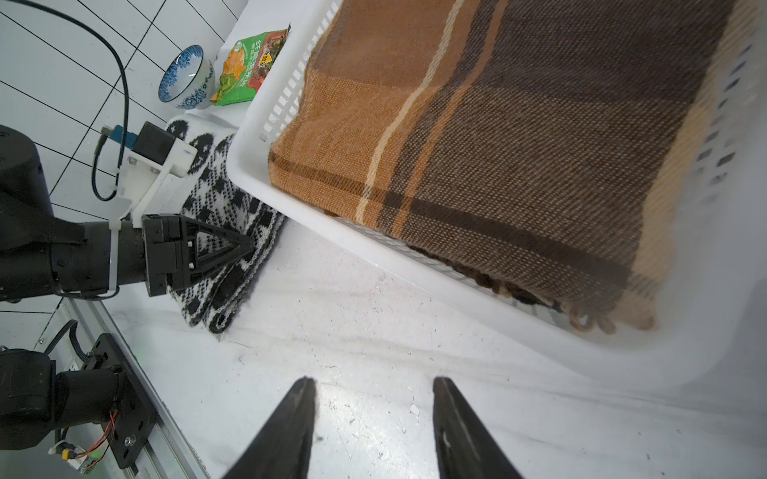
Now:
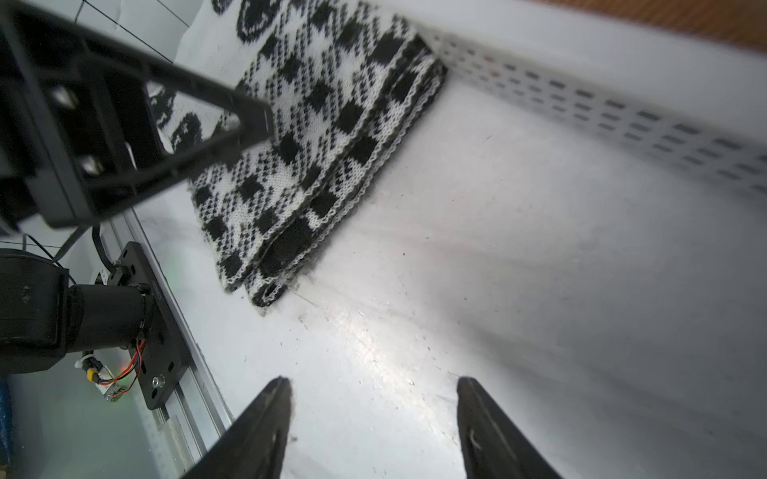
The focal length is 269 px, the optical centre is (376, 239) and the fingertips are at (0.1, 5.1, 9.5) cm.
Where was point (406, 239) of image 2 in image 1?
[298, 291]
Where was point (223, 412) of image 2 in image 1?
[188, 453]
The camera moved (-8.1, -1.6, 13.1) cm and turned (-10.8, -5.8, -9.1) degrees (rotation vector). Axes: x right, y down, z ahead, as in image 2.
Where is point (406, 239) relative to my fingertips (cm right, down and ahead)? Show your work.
Same point in image 1: (298, 291)
Lens distortion: small
Without the rotation = (298, 291) rotated by (10.8, 5.8, 9.1) degrees = (325, 229)
Disparity in x = 325 − 406 = -81 px
Pixels from centre = 325 − 376 = -51 px
Depth = (focal length × move right − pixels from centre × move ahead) / disparity = (269 × (-8.1) − (-51) × 13.1) / (-81) = (-2178.9 − (-668.1)) / (-81) = -1510.8 / (-81) = 18.7 cm
Right of the camera = (x − centre x) × depth / focal length = (406 − 376) × 18.7 / 269 = 2.1 cm
Down from the camera = (y − centre y) × depth / focal length = (239 − 239) × 18.7 / 269 = 0.0 cm
Offset = (right, down, depth) − fingertips = (2.1, 0.0, 18.7) − (0.1, 5.1, 9.5) = (2.0, -5.1, 9.2) cm
Between the fingers? no
